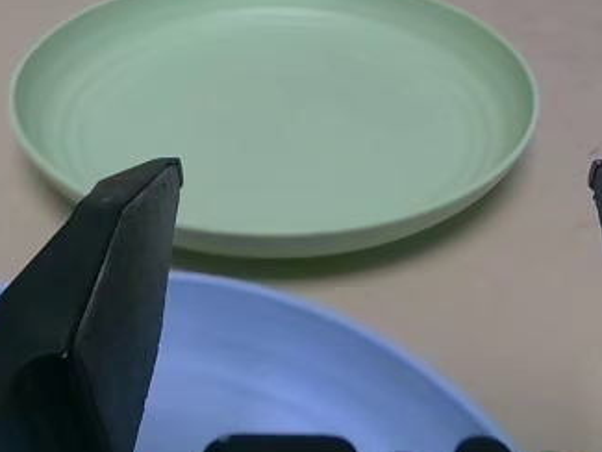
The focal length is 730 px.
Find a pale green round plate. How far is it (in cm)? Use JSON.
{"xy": [338, 112], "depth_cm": 28.9}
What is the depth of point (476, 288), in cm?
21.8
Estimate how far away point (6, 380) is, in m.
0.075
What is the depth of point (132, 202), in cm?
10.4
